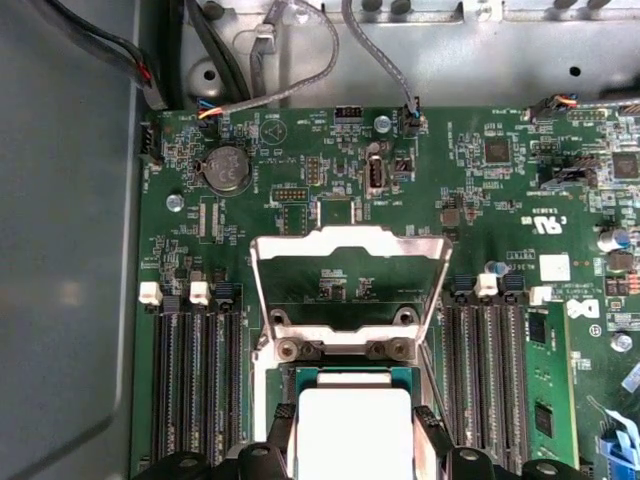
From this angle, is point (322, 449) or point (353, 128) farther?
point (353, 128)

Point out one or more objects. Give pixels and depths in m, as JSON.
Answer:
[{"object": "cpu cover", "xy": [347, 241], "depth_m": 0.118}]

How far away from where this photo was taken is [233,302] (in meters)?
0.158

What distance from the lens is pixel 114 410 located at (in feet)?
0.523

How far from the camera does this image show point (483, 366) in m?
0.165

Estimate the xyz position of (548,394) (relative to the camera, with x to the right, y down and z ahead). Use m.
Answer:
(0.086, 0.056, 0.147)

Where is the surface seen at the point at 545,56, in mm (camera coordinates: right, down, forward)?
(114, -96, 199)

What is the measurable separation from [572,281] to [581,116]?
0.076 meters

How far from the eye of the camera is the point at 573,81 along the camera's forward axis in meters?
0.197

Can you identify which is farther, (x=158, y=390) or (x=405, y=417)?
(x=158, y=390)

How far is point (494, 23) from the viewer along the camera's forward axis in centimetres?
20.1

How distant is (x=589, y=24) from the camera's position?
0.200 m

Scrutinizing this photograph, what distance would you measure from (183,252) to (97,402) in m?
0.067

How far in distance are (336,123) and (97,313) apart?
0.417ft

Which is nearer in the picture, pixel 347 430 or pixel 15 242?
pixel 15 242

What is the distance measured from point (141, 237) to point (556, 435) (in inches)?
7.28

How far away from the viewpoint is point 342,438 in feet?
0.470

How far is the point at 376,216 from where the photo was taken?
177 mm
